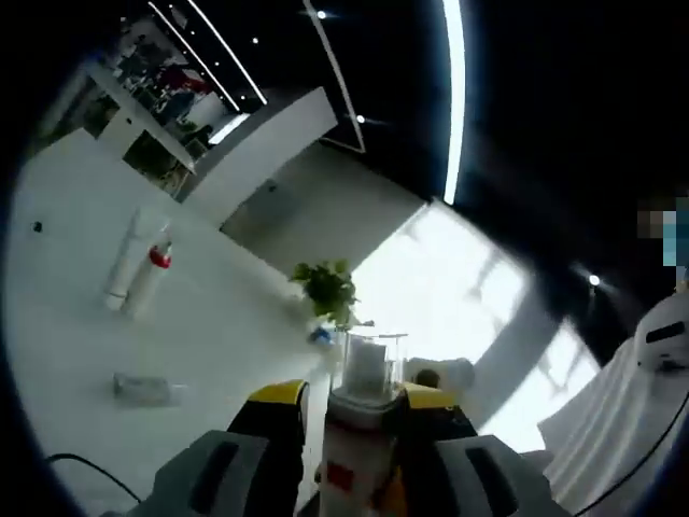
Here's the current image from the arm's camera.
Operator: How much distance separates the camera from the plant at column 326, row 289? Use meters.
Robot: Approx. 1.153 m
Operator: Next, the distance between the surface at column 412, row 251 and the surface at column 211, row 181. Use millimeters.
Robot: Approx. 2436 mm
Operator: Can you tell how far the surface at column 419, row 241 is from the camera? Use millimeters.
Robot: Approx. 2592 mm
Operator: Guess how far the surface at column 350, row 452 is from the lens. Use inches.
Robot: Approx. 3.1 in
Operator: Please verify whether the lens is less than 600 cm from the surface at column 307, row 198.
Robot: Yes
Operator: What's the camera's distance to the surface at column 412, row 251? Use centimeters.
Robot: Approx. 256.7 cm
